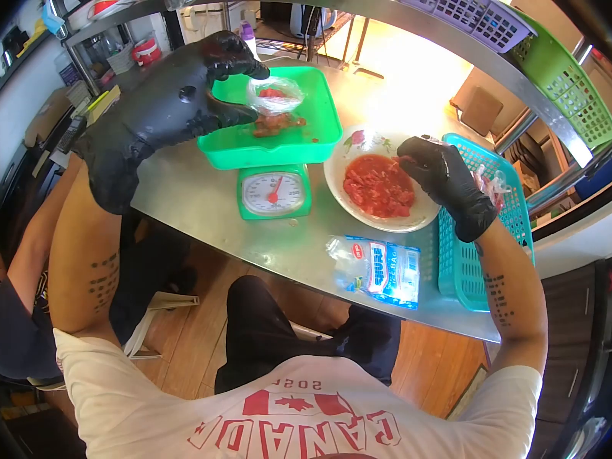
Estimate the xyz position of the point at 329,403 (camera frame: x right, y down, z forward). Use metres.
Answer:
(0.032, 0.232, 0.250)

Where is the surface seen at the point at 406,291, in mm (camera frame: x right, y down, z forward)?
(170, 104, 361)

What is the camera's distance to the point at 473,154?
421mm

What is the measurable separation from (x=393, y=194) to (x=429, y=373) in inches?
46.32

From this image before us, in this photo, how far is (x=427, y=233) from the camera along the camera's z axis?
448mm

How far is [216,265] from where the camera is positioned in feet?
3.792

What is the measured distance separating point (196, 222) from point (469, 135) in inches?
30.10

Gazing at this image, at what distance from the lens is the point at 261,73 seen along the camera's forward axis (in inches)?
7.32

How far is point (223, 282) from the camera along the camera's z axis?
3.744ft

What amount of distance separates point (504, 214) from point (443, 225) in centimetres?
22.3

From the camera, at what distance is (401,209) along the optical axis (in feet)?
1.289

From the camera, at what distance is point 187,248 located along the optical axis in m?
1.064

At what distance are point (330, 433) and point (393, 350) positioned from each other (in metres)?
0.419

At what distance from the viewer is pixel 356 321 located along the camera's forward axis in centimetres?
61.9

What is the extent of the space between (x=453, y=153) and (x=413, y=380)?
4.045 ft

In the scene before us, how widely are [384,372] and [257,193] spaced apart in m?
0.515

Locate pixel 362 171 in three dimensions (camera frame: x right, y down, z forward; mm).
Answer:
(105, -108, 421)

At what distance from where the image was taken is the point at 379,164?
0.436m
